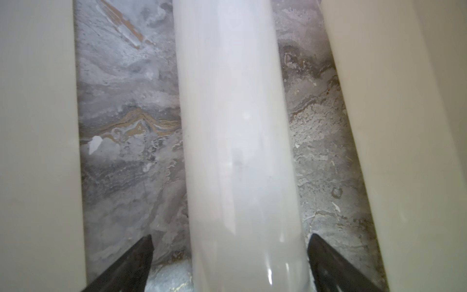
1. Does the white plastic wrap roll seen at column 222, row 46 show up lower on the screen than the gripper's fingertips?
No.
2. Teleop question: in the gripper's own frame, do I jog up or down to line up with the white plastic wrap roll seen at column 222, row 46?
Up.
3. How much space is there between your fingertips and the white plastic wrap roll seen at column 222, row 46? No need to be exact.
Roughly 108 mm.
